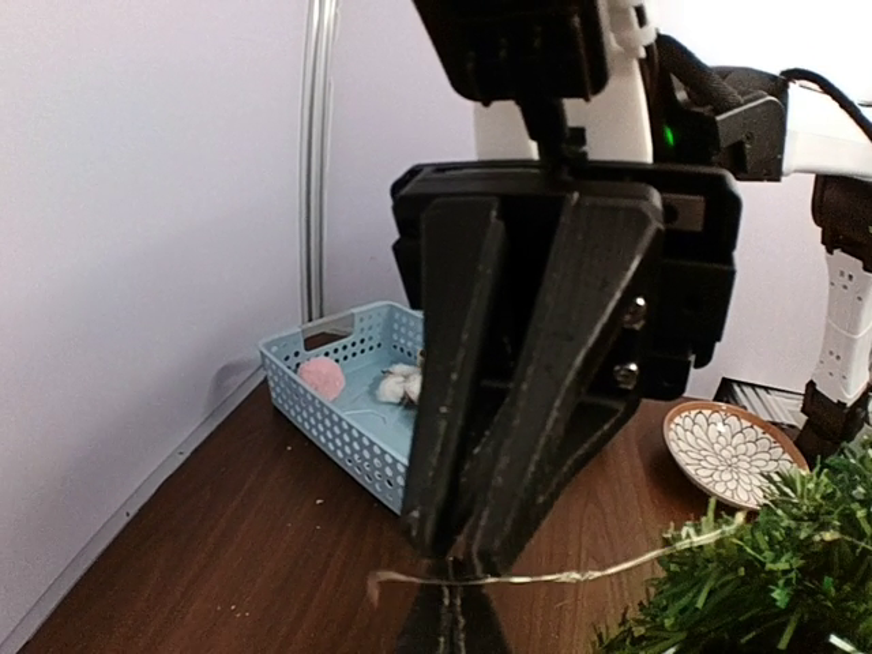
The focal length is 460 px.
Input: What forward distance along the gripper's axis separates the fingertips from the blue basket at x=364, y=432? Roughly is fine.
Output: 25 centimeters in the pointing direction.
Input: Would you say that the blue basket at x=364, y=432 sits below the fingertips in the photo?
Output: No.
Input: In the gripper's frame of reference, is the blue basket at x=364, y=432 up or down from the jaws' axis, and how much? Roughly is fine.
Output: Go 14 centimeters down.
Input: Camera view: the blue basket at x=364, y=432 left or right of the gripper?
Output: I'm going with left.
